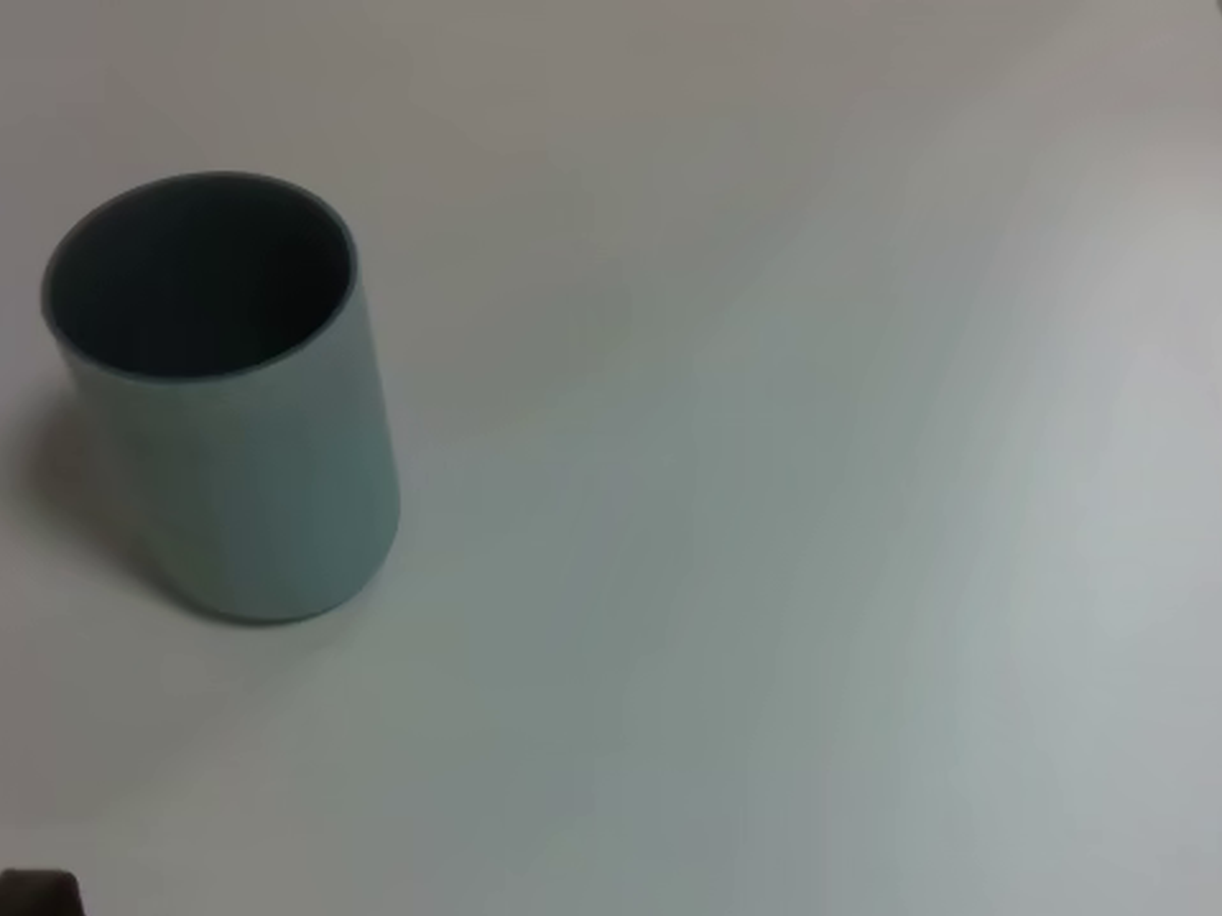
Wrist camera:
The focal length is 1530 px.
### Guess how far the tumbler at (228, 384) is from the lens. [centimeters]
It's about 30.9 cm away.

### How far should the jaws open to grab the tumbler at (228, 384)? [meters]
Probably around 0.063 m.

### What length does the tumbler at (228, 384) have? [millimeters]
It measures roughly 108 mm.

